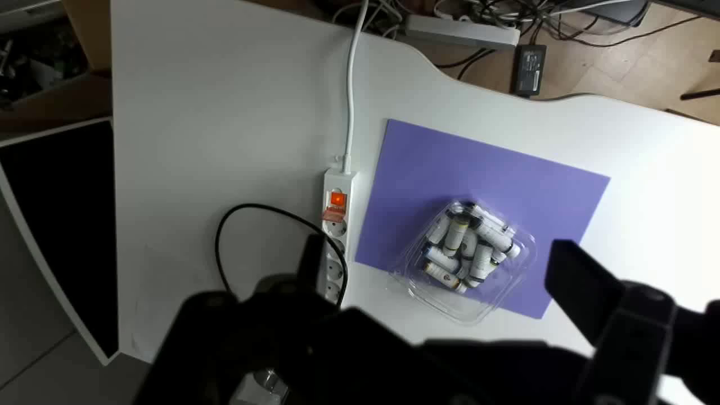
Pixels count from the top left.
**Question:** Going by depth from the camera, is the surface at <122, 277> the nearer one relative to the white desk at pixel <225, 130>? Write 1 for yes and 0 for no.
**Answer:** 0

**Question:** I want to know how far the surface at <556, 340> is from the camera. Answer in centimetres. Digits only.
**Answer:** 69.7

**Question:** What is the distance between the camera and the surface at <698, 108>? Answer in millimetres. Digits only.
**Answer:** 1441

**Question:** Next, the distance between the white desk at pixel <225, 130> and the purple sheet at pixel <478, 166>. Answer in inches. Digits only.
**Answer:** 16.2

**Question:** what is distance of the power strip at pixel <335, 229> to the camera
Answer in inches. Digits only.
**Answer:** 26.8

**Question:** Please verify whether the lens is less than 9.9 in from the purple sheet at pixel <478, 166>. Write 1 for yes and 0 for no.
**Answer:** 0

